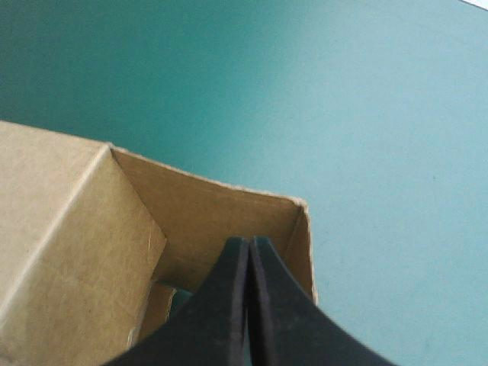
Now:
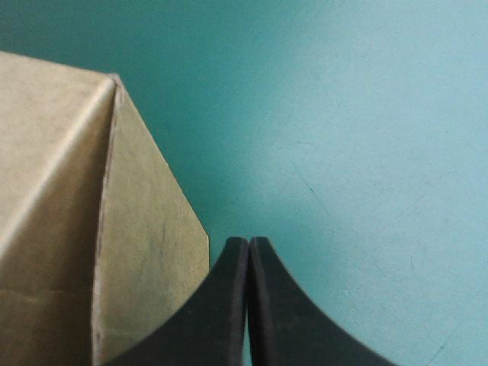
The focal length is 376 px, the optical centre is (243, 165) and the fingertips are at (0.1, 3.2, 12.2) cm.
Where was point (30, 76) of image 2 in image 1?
[57, 143]
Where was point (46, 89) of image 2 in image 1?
[68, 150]
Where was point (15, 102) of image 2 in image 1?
[49, 158]
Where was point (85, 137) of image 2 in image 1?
[92, 179]
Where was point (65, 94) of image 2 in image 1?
[80, 153]
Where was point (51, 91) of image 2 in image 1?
[71, 151]
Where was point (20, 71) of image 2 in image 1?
[50, 140]
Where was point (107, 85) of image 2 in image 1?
[105, 149]
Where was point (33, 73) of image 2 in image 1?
[59, 141]
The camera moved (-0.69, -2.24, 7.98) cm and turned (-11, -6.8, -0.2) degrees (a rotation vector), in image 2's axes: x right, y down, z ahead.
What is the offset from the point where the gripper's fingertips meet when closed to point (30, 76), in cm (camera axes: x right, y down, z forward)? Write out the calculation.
Same point in image 1: (57, 143)
Lens distortion: small
With the camera's turn undone = (57, 143) rotated by (11, 6.8, 0.2) degrees = (105, 71)
Shift in x = 105 - 30 = 75 px
Pixels from centre = 105 - 243 = -138 px
Depth = (focal length · move right - pixels from centre · move ahead) / shift = (376 · (-0.69) - (-138) · 7.98) / 75 = (-259.44 - (-1101.24)) / 75 = 841.8 / 75 = 11.2 cm
Right of the camera = (x - centre x) · depth / focal length = (30 - 243) · 11.2 / 376 = -6.3 cm
Down from the camera = (y - centre y) · depth / focal length = (76 - 165) · 11.2 / 376 = -2.7 cm
From the fingertips = (right, down, depth) - fingertips = (-6.3, -2.7, 11.2) - (0.1, 3.2, 12.2) = (-6.4, -5.9, -1.0) cm
Is that point where the fingertips would close? no
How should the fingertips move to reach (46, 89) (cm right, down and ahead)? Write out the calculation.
Same point in image 1: (68, 150)
Lens distortion: small
With the camera's turn undone = (68, 150) rotated by (11, 6.8, 0.2) degrees = (116, 78)
Shift in x = 116 - 46 = 70 px
Pixels from centre = 116 - 243 = -127 px
Depth = (focal length · move right - pixels from centre · move ahead) / shift = (376 · (-0.69) - (-127) · 7.98) / 70 = (-259.44 - (-1013.46)) / 70 = 754.02 / 70 = 10.8 cm
Right of the camera = (x - centre x) · depth / focal length = (46 - 243) · 10.8 / 376 = -5.7 cm
Down from the camera = (y - centre y) · depth / focal length = (89 - 165) · 10.8 / 376 = -2.2 cm
From the fingertips = (right, down, depth) - fingertips = (-5.7, -2.2, 10.8) - (0.1, 3.2, 12.2) = (-5.8, -5.4, -1.4) cm
Is that point where the fingertips would close? no
